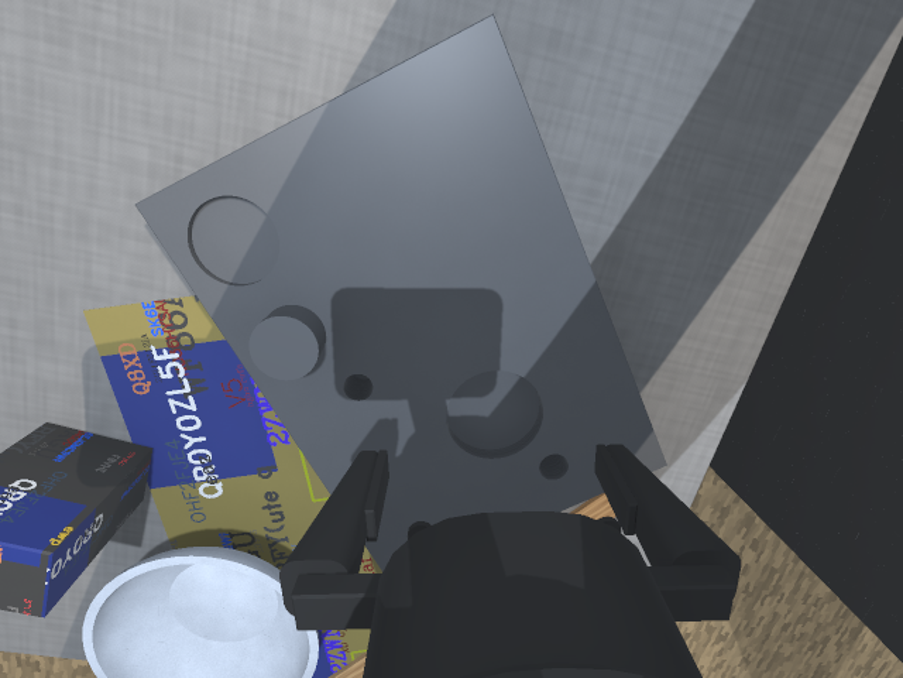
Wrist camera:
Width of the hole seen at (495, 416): 4.3 centimeters
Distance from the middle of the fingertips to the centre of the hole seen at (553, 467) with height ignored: 6.3 centimeters
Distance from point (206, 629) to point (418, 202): 26.3 centimeters
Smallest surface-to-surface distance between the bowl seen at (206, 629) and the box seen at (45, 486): 1.5 centimeters
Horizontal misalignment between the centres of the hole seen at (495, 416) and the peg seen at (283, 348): 9.2 centimeters
